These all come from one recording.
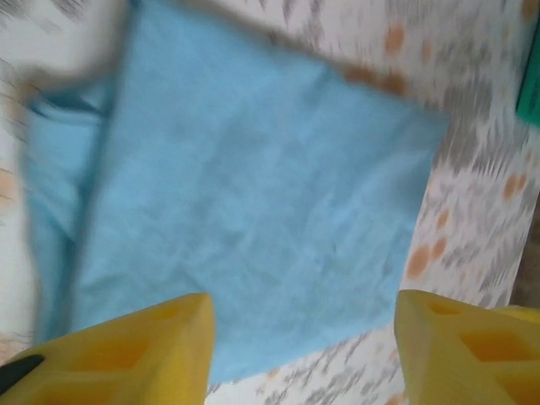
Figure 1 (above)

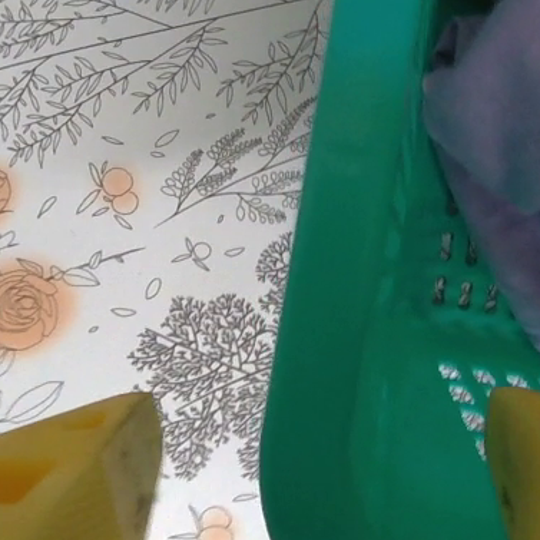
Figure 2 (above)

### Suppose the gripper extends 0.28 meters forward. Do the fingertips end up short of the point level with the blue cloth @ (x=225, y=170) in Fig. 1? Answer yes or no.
no

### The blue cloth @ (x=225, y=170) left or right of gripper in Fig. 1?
left

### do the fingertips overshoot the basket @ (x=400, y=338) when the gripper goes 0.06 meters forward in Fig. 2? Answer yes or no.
no

